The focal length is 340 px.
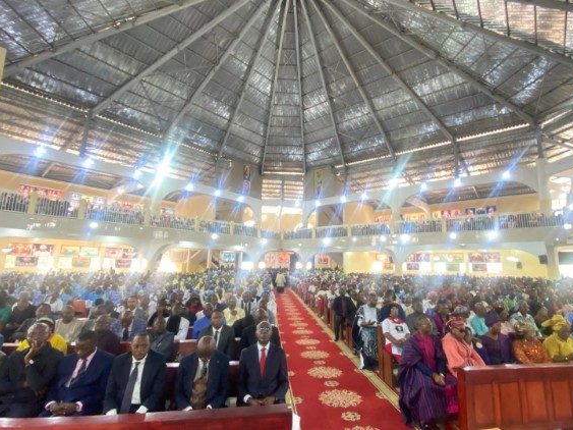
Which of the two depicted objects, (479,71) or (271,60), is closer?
(479,71)

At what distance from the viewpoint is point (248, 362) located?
3661 millimetres

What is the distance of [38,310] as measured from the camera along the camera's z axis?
5.23 metres

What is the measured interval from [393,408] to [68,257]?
862 inches

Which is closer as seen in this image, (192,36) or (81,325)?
(81,325)

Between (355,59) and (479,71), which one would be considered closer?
(479,71)

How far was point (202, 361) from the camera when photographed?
351 cm

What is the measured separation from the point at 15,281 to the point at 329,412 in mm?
11108

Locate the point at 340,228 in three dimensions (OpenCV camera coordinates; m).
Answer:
(3.43, 0.85, 20.87)

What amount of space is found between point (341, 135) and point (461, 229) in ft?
31.7

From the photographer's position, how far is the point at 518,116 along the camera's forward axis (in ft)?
50.9

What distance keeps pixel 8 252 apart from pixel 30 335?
19883mm

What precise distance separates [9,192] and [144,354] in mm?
13063

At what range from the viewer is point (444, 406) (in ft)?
12.1

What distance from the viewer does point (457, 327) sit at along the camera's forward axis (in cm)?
398

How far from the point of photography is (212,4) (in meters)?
14.1

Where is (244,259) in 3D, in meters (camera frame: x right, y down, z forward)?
(-3.36, 3.71, 28.90)

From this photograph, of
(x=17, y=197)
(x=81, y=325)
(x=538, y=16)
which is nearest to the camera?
(x=81, y=325)

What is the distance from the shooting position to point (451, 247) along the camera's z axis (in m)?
16.1

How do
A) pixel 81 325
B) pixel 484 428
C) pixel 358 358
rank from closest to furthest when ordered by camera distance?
1. pixel 484 428
2. pixel 81 325
3. pixel 358 358

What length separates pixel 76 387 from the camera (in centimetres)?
326

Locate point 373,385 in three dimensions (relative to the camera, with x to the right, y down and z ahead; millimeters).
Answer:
(1381, 2685, 5245)

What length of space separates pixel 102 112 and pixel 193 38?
646cm
